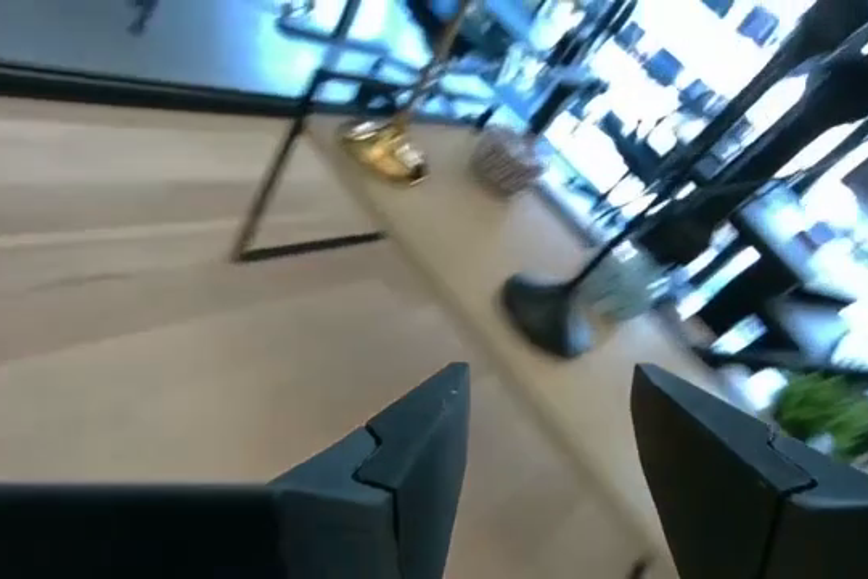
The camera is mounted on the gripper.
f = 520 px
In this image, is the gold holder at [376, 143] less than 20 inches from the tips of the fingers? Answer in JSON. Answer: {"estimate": true}
